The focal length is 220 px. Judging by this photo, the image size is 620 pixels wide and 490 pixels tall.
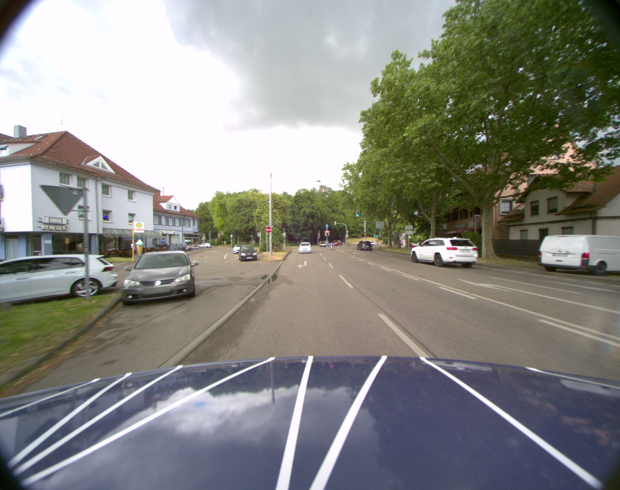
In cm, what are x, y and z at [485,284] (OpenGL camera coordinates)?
(629, -135, -787)

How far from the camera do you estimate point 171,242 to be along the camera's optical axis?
42176mm

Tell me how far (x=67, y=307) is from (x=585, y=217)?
94.9 feet

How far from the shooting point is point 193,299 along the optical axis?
6647mm

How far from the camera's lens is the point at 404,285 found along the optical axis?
8.12 meters

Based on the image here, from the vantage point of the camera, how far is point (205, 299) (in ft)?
23.2

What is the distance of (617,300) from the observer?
587 cm

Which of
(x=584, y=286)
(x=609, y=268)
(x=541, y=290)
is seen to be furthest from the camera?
(x=609, y=268)

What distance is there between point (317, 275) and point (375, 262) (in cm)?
690

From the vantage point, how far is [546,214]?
19.1 meters

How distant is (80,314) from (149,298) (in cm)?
139

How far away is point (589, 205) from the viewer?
15732 millimetres

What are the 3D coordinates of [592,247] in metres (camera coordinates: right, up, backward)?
(12.79, 0.02, -9.91)

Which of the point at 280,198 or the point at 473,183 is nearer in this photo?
the point at 473,183

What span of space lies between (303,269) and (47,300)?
1070 cm

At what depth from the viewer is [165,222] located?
133 ft

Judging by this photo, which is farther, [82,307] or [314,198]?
[314,198]

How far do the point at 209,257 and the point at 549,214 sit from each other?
34.4m

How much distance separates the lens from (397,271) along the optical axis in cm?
1156

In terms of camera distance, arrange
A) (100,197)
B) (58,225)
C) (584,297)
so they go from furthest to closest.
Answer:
(100,197) → (58,225) → (584,297)

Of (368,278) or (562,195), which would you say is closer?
(368,278)

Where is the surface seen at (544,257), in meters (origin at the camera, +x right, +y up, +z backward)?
(12.03, -0.52, -11.23)

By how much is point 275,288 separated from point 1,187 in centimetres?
2712
